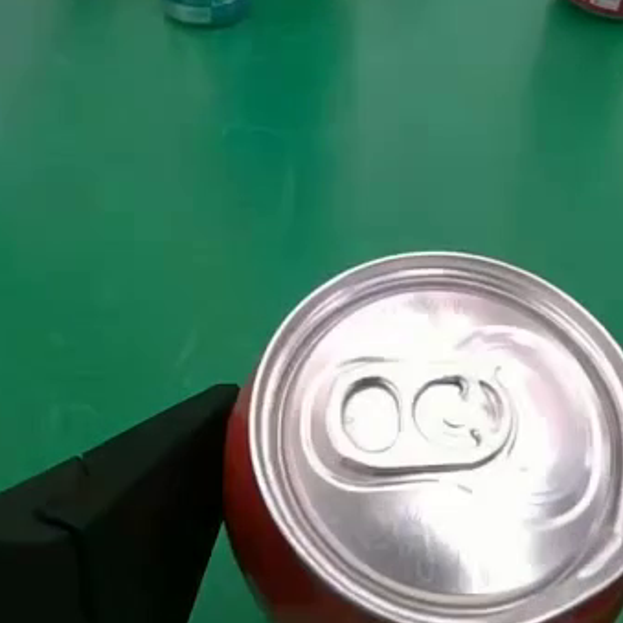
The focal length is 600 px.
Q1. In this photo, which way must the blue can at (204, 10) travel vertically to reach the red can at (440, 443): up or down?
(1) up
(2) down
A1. 2

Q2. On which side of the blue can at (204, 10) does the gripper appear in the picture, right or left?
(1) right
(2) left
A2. 1

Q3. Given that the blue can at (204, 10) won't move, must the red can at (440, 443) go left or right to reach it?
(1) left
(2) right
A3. 1

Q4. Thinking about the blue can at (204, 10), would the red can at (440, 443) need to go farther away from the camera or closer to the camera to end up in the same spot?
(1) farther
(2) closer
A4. 1

